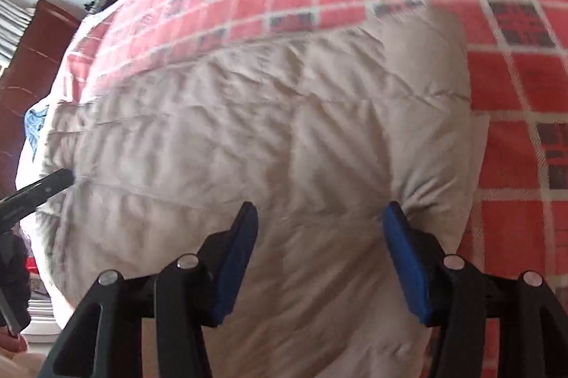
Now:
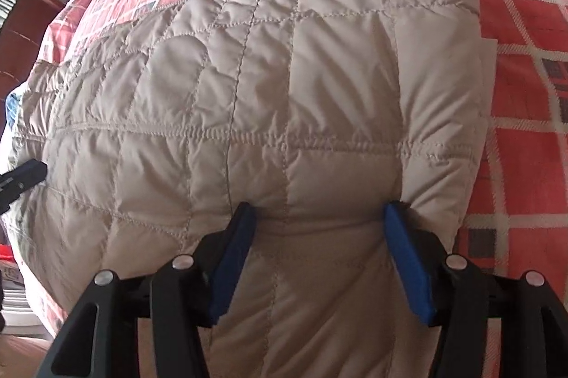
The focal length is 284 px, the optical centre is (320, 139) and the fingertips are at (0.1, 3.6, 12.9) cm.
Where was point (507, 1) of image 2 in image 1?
[508, 59]
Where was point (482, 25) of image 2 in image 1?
[475, 101]
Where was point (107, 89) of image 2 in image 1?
[131, 153]
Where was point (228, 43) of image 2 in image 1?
[237, 123]
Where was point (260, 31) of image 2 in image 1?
[265, 114]
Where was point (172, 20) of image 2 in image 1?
[185, 85]
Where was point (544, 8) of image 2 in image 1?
[545, 62]
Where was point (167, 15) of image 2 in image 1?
[179, 79]
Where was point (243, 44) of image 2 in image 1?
[251, 126]
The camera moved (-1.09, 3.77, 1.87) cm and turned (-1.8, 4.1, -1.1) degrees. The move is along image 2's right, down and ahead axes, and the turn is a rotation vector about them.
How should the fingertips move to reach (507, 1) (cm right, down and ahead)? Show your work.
Match in image 1: (508, 59)
Lens distortion: too large to triangulate
Depth: about 14.7 cm
Right of the camera: about 12.9 cm
Down from the camera: about -9.6 cm
From the fingertips = (right, down, depth) - fingertips = (12.9, -9.6, 14.7) - (0.1, 3.6, 12.9) = (12.8, -13.2, 1.8) cm
Between the fingers? no
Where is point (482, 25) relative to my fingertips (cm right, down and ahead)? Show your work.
Match in image 1: (475, 101)
Lens distortion: too large to triangulate
Depth: about 14.8 cm
Right of the camera: about 10.3 cm
Down from the camera: about -7.2 cm
From the fingertips = (right, down, depth) - fingertips = (10.3, -7.2, 14.8) - (0.1, 3.6, 12.9) = (10.2, -10.8, 1.9) cm
Between the fingers? no
